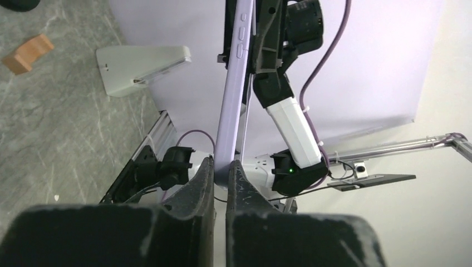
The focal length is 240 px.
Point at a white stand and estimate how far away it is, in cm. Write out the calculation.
Position in the image: (133, 65)
Endpoints: (101, 74), (190, 54)
Size in the image = √((190 - 101)² + (74 - 54)²) = 91 px
True size ≈ 20.7 cm
Distance = focal length × true size / size in the image = 240 × 20.7 / 91 = 54.6 cm
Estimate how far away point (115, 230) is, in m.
0.032
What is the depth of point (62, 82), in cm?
43.3
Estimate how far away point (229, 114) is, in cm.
14.3
